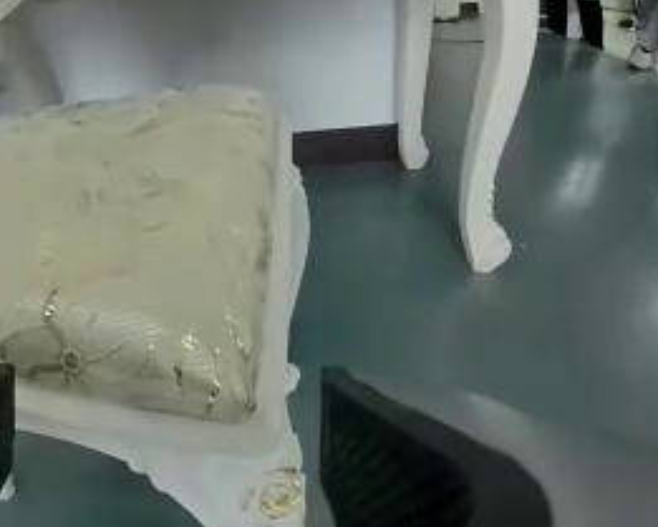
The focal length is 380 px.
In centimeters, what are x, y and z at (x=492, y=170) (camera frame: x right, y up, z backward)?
(25.9, 13.3, -61.6)

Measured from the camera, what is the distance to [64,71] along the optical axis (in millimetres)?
701

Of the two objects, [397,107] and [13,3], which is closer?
[13,3]

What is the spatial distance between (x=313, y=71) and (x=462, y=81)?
69.5 centimetres

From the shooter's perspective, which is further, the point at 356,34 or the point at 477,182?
the point at 356,34

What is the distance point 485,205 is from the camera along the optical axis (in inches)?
26.02

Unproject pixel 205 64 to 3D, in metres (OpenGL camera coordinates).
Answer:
(-0.261, 0.470, -0.787)

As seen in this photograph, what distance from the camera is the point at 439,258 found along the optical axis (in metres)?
0.781

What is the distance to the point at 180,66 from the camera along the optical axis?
77.7cm

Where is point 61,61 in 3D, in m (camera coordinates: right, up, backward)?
(-0.627, 0.502, -0.683)

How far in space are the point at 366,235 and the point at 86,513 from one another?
26.69 inches

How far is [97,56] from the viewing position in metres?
0.703

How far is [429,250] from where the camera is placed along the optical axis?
0.795 metres

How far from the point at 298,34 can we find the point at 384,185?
0.405 m

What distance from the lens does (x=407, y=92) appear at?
84.3cm

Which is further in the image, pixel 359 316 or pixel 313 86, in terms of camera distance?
pixel 313 86

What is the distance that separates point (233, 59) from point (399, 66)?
15.13 inches

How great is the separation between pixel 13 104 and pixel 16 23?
0.215 meters

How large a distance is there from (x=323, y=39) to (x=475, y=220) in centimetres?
50.9

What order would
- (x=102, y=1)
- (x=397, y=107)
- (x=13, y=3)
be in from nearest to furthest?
(x=13, y=3)
(x=102, y=1)
(x=397, y=107)

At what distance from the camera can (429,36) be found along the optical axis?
75.5 cm

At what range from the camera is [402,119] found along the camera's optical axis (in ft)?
2.965

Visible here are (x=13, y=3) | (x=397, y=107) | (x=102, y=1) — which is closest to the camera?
(x=13, y=3)
